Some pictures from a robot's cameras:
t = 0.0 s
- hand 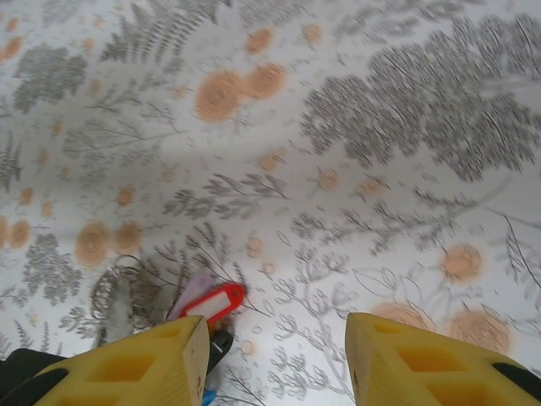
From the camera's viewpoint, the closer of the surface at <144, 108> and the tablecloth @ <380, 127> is the tablecloth @ <380, 127>.
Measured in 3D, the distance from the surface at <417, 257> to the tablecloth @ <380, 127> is 8.7cm.
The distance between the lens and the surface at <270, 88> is 25.7cm.
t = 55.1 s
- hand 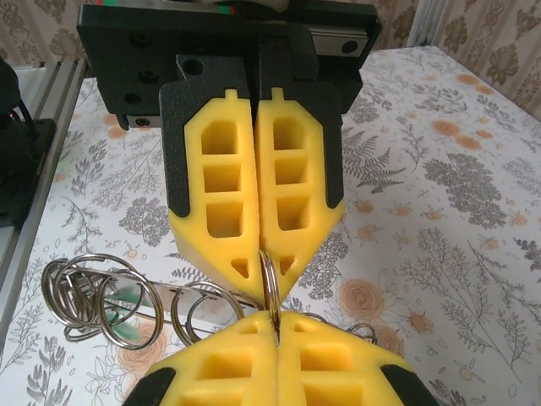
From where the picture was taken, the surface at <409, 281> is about 31.9cm away.
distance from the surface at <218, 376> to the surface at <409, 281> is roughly 28.9cm
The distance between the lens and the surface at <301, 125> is 10.3cm.
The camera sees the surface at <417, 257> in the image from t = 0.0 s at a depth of 19.5cm.
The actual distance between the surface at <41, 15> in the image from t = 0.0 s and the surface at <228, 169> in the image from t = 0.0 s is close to 35.6cm.
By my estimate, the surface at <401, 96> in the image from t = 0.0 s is 21.7cm from the camera.
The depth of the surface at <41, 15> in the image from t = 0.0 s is 40.3cm.
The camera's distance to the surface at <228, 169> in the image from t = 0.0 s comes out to 25.6cm.
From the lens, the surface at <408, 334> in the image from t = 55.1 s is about 28.4cm away.
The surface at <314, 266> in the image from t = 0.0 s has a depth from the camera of 21.7cm.
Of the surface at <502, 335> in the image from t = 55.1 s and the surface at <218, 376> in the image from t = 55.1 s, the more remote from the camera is the surface at <502, 335> in the image from t = 55.1 s.
